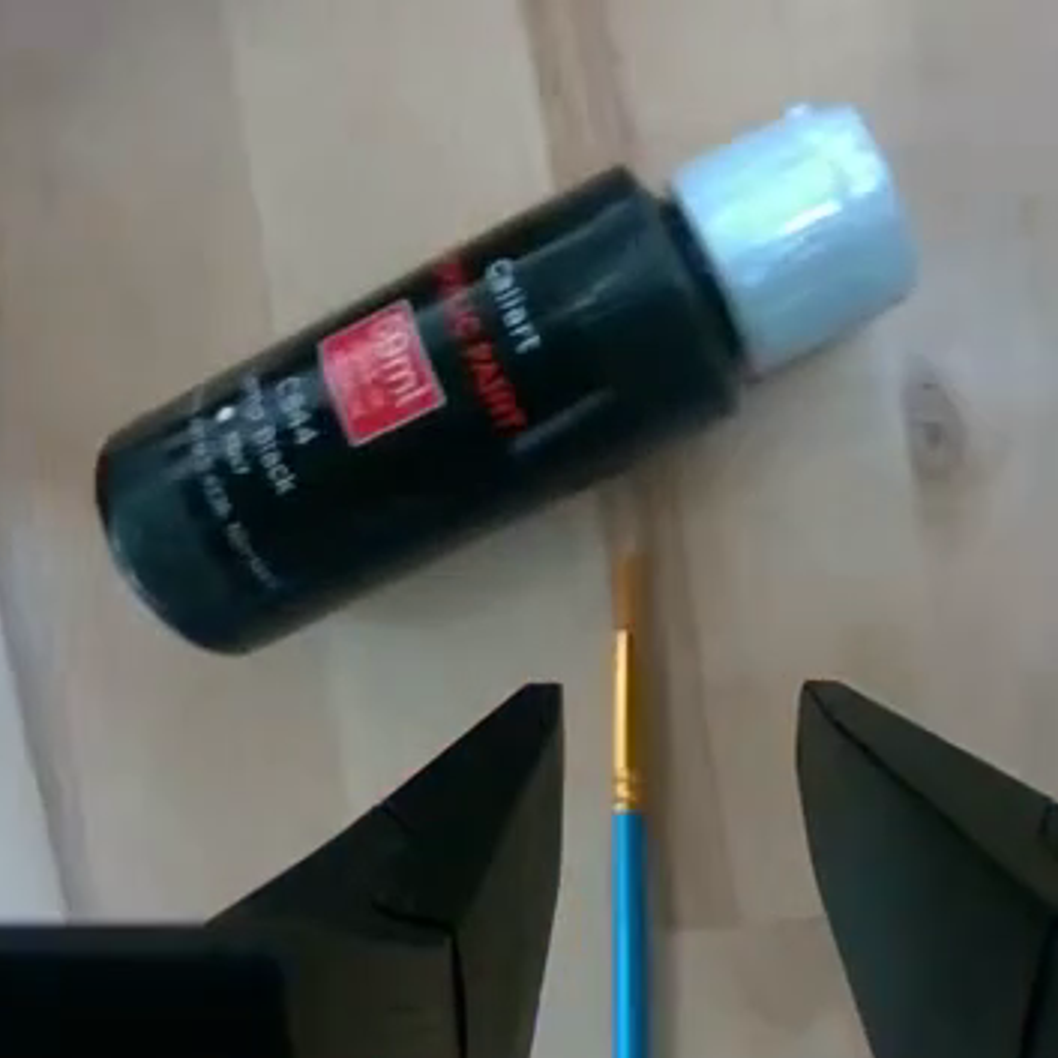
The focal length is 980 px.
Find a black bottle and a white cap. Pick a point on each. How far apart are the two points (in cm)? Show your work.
Black bottle: at (478, 391), depth ≈ 10.8 cm
White cap: at (789, 205), depth ≈ 10.7 cm
Gap in the image plane ≈ 4.0 cm
Depth gap = 10.8 - 10.7 = 0.1 cm
Straight-line distance = sqrt(gap in the image plane^2 + depth gap^2) = sqrt(4.0^2 + 0.1^2) = 4.0 cm
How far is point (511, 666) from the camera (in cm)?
14.2
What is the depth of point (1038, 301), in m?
0.130
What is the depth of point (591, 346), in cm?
10.7
